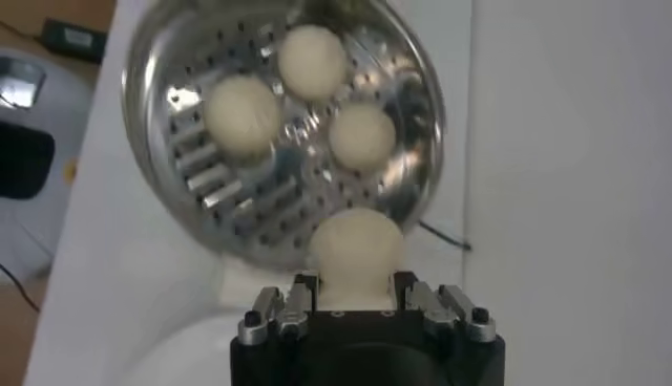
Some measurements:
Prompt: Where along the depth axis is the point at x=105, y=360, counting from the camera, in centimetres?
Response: approximately 41.5 cm

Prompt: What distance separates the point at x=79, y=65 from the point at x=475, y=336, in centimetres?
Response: approximately 137.5 cm

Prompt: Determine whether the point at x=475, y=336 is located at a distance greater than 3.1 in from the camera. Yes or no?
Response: yes

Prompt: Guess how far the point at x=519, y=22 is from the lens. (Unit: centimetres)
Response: approximately 61.6 cm

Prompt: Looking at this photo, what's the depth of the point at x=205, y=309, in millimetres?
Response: approximately 459 mm

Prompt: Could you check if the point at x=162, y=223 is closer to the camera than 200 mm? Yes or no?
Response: no

